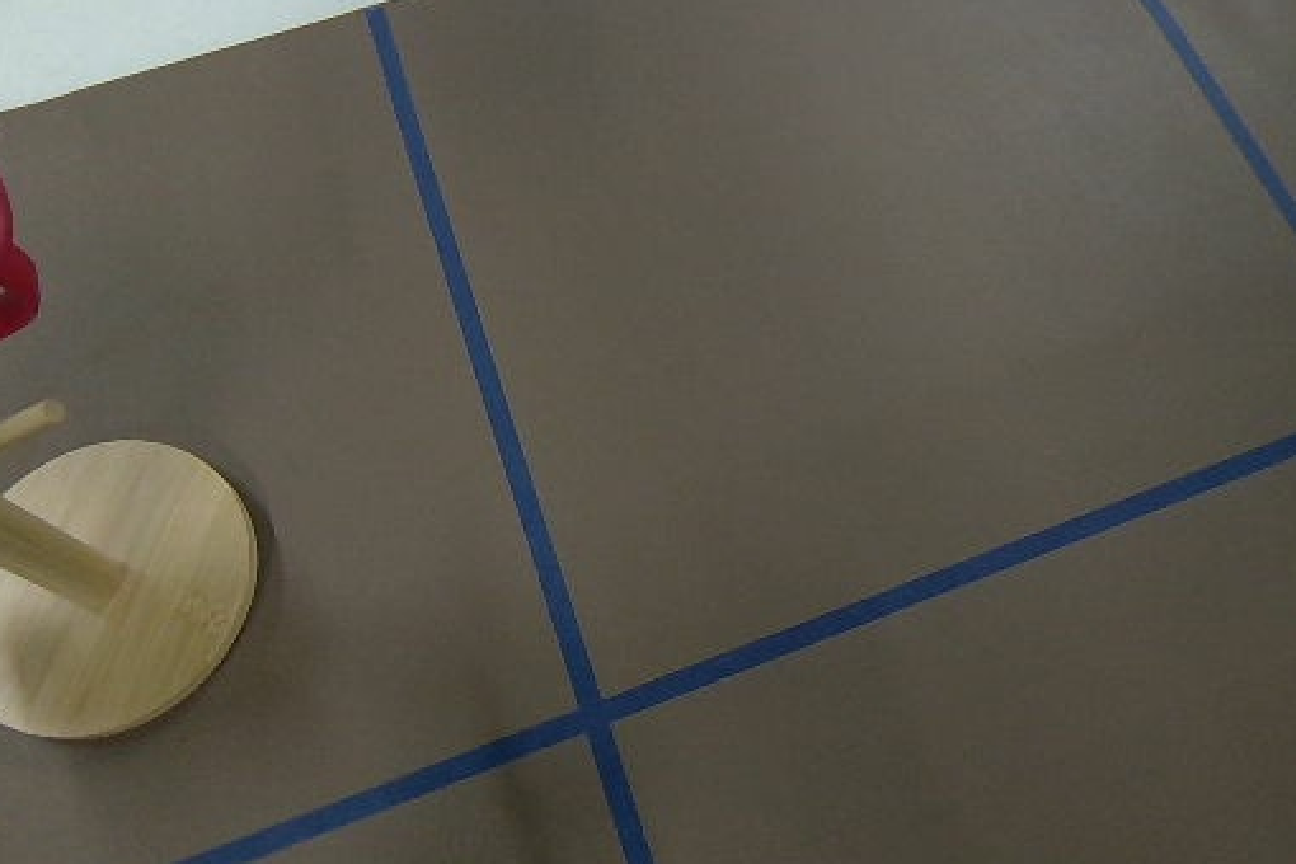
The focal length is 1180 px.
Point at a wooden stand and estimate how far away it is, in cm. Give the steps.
Pixel: (102, 585)
Edges: (101, 445), (101, 735)
Size in pixels = 735 - 445 = 290 px
Physical size ≈ 12.5 cm
Depth = focal length · physical size / size in pixels = 1180 · 12.5 / 290 = 50.9 cm
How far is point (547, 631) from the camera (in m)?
0.503
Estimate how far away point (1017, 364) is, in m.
0.557
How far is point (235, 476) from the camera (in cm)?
53.1
